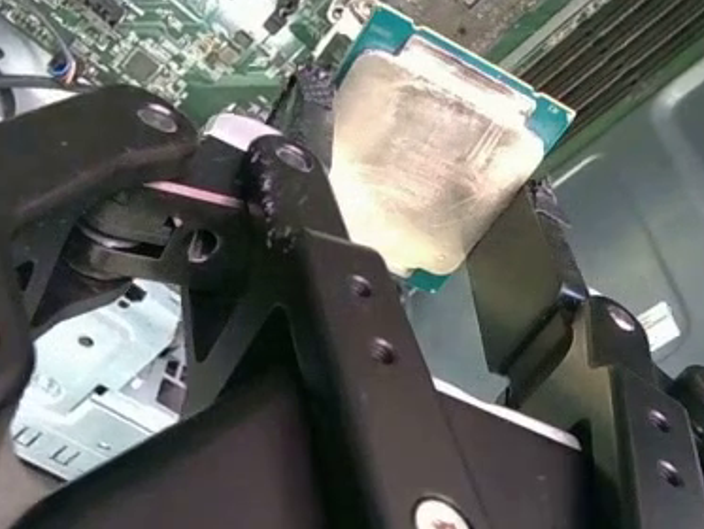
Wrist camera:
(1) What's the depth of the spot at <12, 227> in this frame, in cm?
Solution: Its depth is about 7.5 cm.
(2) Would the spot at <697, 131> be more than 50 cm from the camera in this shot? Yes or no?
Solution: no
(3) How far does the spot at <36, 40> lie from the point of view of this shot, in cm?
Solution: Somewhere near 30.3 cm.
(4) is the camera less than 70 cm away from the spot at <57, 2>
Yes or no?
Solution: yes
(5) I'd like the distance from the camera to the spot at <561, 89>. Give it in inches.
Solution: Roughly 12.0 in from the viewpoint.
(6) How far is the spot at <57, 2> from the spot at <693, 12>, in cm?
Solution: 25.1 cm or so.
